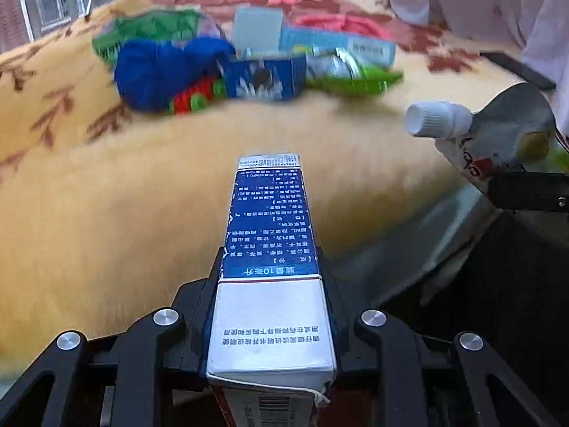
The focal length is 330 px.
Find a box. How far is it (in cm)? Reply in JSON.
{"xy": [270, 347], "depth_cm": 6.8}
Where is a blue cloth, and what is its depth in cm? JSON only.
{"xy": [153, 71], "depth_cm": 29.9}
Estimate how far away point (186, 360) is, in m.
0.067
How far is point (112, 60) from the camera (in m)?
0.337
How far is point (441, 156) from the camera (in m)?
0.267
